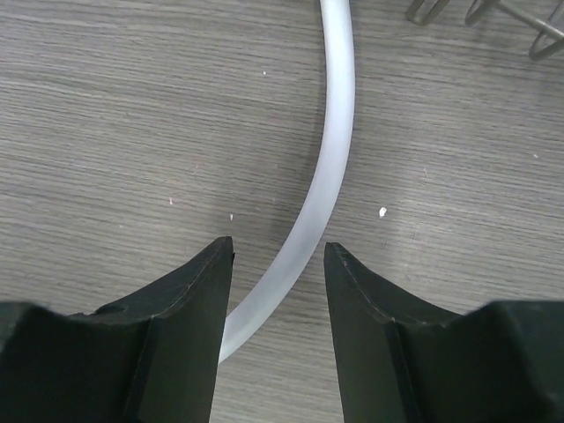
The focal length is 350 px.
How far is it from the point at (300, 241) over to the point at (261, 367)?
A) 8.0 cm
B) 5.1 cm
A
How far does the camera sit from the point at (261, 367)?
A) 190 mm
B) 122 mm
A
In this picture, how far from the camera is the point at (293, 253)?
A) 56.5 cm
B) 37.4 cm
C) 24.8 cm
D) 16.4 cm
D
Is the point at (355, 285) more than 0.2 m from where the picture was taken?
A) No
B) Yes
A
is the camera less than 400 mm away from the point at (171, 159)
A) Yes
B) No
A
